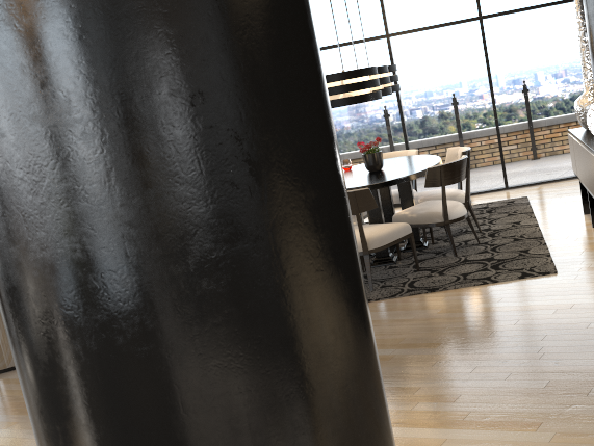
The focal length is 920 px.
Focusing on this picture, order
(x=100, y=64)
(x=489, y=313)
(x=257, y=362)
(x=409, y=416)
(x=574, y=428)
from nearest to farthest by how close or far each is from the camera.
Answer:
(x=100, y=64)
(x=257, y=362)
(x=574, y=428)
(x=409, y=416)
(x=489, y=313)

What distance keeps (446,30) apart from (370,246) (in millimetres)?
4604

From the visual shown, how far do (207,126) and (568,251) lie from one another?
555 centimetres

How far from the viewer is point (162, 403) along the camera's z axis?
2087 millimetres

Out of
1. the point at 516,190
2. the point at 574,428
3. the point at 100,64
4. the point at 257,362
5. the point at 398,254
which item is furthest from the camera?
the point at 516,190

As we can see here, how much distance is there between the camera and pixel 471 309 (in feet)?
19.6

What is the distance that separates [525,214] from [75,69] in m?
7.45

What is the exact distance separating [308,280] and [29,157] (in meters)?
0.67

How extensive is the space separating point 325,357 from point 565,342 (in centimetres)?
306

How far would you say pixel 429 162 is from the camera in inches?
321

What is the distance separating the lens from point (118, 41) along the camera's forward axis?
6.51ft

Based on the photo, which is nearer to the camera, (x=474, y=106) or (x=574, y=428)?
(x=574, y=428)

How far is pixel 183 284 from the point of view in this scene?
2.06 metres

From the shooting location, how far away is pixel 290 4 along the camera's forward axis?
2.17 metres

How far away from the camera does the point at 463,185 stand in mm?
11027

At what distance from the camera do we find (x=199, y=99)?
203 centimetres

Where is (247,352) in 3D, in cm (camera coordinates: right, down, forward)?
(-11, 30, 211)

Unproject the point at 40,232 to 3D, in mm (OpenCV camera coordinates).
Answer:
(-557, 22, 2059)

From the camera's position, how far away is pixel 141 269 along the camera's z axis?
205 centimetres

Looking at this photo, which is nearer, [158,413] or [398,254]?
[158,413]

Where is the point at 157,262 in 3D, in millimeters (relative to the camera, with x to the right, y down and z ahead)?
(-304, 88, 2046)

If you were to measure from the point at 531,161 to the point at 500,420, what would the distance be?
7.23 m
